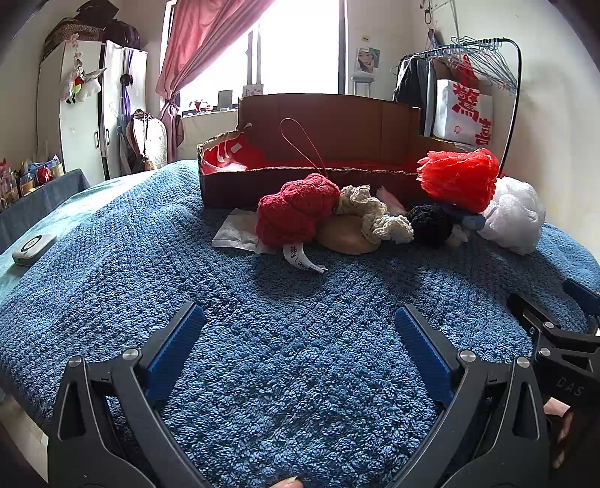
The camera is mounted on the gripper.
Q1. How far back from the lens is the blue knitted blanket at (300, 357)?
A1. Around 8.1 cm.

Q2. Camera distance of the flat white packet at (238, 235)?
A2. Around 15.9 cm.

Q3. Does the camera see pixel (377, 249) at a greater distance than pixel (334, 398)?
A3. Yes.

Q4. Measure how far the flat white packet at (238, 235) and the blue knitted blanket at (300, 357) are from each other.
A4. Around 10.1 cm.

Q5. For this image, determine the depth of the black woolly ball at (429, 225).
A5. Around 14.4 cm.

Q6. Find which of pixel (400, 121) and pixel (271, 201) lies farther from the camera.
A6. Pixel (400, 121).

